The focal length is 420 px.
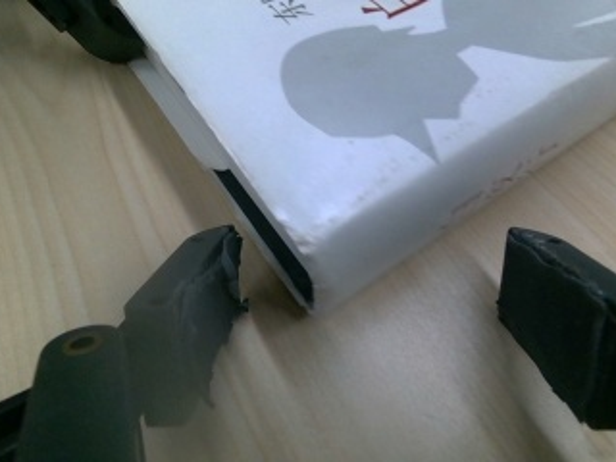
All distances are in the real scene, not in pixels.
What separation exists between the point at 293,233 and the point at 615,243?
0.098 meters

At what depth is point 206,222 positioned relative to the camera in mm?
115

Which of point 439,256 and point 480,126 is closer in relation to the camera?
point 480,126

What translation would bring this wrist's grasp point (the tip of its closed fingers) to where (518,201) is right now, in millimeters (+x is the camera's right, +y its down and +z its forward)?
(46, -15, 7)

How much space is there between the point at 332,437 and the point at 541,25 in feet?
0.331

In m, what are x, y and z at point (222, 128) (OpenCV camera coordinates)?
(-0.015, -0.018, 0.075)

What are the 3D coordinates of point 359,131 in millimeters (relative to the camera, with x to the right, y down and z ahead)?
(9, -18, 74)

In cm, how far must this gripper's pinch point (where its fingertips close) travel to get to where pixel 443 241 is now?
2.3

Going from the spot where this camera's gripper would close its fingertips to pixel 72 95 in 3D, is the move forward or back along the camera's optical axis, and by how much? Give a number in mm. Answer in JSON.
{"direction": "forward", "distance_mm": 41}

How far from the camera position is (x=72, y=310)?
0.111 meters

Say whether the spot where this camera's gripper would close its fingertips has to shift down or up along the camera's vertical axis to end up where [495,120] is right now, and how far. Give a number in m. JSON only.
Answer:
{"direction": "up", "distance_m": 0.027}

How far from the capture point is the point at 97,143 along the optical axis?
140mm

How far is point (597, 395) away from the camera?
62mm

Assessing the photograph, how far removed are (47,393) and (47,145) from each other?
0.114 m

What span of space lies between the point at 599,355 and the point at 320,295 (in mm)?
45

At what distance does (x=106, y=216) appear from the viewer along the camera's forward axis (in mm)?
126

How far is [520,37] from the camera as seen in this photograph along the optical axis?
8.5 centimetres

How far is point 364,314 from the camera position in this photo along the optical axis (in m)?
0.105

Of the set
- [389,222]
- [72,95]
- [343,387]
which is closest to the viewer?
[389,222]

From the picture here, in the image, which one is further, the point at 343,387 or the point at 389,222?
the point at 343,387

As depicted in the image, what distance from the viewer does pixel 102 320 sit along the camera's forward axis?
4.31 inches

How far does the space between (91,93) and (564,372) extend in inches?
6.46

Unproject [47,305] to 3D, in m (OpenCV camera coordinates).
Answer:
(-0.067, 0.019, 0.112)

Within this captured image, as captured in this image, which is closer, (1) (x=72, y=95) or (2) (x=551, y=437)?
(2) (x=551, y=437)

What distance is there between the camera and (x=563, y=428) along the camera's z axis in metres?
0.089

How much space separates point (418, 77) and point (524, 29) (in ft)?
0.094

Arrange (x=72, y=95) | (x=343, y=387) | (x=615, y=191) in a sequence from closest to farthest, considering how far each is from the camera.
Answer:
(x=343, y=387)
(x=615, y=191)
(x=72, y=95)
